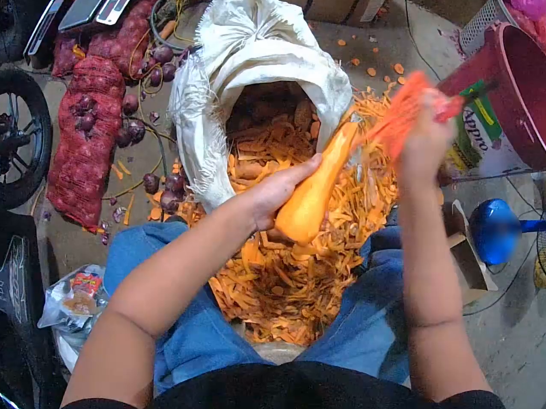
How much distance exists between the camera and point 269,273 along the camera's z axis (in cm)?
60.7

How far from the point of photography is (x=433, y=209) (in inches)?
9.75

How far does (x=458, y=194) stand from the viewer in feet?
2.913

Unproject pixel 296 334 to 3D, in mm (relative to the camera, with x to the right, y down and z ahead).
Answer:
(71, 421, 776)

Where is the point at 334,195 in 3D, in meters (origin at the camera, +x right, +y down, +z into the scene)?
(0.150, -0.023, 0.627)

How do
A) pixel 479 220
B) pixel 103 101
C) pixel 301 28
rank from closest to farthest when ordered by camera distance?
pixel 301 28
pixel 103 101
pixel 479 220

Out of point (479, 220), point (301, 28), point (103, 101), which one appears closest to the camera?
point (301, 28)

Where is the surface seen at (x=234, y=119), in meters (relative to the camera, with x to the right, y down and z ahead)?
(-0.116, -0.248, 0.740)

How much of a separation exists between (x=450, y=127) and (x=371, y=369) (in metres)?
0.362

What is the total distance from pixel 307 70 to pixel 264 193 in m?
0.306

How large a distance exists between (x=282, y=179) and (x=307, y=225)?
0.058 m

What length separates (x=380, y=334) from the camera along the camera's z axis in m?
0.351

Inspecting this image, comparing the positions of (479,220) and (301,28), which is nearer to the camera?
(301,28)

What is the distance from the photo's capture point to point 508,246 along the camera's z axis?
33.69 inches

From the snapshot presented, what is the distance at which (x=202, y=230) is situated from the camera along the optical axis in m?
0.286

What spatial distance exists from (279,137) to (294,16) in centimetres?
32.4

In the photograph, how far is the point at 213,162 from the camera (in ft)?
1.973

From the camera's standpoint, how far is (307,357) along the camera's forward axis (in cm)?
41.9

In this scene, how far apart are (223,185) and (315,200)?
1.158 feet

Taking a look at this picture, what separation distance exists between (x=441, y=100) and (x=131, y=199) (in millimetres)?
892

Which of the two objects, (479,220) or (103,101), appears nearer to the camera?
(103,101)

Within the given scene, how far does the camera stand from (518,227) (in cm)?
87.4
